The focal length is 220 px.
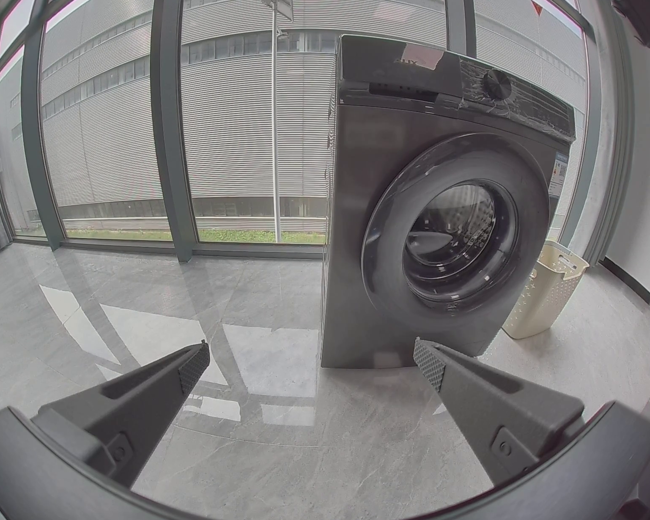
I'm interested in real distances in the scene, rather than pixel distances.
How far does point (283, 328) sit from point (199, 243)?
817 millimetres

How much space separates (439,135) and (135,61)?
148.7 centimetres

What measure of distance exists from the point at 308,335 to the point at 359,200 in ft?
1.887

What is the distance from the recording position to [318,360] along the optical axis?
0.709 metres

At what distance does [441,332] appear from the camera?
59.4 cm

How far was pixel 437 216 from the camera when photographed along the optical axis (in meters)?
0.437

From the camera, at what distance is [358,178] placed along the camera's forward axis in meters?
0.366

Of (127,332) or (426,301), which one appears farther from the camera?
(127,332)

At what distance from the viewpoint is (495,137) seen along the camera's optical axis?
319 mm

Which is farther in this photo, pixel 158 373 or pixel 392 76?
pixel 392 76

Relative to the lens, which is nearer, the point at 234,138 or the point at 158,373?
the point at 158,373

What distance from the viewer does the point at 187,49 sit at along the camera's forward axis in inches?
26.36

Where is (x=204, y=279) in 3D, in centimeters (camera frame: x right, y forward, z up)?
(-60.9, 102.1, -11.1)

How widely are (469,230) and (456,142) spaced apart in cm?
22.8

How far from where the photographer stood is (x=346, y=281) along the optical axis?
47.9 centimetres

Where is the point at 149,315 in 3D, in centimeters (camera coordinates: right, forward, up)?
(-74.3, 76.5, -26.1)

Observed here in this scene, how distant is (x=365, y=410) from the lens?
567 millimetres

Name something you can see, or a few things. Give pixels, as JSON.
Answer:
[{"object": "windows", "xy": [240, 121]}]
